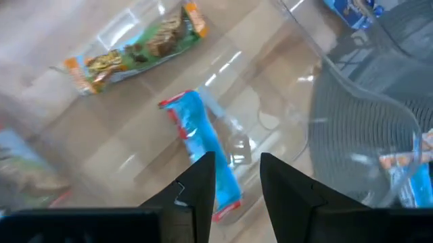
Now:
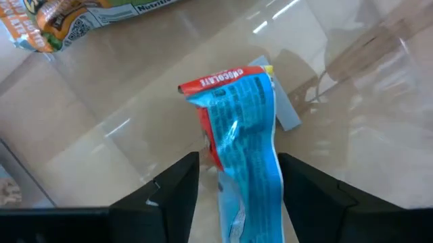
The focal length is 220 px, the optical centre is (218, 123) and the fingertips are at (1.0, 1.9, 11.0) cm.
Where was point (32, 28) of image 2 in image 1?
[89, 84]
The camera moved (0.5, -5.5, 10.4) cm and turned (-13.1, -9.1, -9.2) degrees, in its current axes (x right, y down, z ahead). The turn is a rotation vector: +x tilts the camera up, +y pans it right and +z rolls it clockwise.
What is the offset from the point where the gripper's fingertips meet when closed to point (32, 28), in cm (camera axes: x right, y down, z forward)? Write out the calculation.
In image 1: (89, 84)
Lens distortion: small
Corrected for the turn = (89, 84) rotated by (13.1, 9.1, 9.2) degrees = (136, 16)
Shift in x = 136 - 32 = 104 px
Pixels from centre = 136 - 218 = -82 px
Depth = (focal length * move right - pixels from centre * move ahead) / shift = (220 * 0.5 - (-82) * 10.4) / 104 = (110 - (-852.8)) / 104 = 962.8 / 104 = 9.3 cm
Right of the camera = (x - centre x) * depth / focal length = (32 - 218) * 9.3 / 220 = -7.9 cm
Down from the camera = (y - centre y) * depth / focal length = (28 - 123) * 9.3 / 220 = -4.0 cm
From the fingertips = (right, down, depth) - fingertips = (-7.9, -4.0, 9.3) - (1.0, 1.9, 11.0) = (-8.9, -5.9, -1.7) cm
Is that point where the fingertips would close? no
